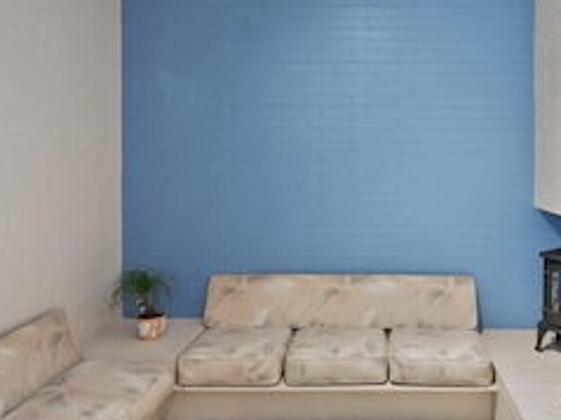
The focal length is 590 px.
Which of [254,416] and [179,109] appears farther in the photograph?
[179,109]

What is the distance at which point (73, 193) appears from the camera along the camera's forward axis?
3.81m

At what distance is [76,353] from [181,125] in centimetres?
159

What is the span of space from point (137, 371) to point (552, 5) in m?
3.12

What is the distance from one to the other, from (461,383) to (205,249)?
6.41ft

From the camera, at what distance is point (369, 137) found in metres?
4.00

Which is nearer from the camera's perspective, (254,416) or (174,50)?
(254,416)

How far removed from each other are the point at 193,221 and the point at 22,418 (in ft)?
5.72

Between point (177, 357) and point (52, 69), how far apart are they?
1770mm

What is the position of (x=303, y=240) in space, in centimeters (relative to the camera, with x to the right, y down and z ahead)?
(20, 20, 416)

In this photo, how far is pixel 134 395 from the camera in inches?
122

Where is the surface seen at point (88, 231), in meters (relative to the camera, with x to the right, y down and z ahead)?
(-1.14, 0.11, 3.98)

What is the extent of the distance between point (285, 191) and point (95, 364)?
1557 mm

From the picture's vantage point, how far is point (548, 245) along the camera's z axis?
12.6 feet

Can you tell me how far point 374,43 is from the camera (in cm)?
393

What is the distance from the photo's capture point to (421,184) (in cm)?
397

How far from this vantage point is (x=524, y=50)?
12.3 feet

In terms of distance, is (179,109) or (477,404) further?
(179,109)

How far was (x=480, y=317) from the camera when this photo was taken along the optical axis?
13.0 feet

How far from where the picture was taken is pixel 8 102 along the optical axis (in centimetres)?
319

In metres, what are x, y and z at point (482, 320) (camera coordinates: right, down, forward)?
(1.40, 0.75, 3.94)
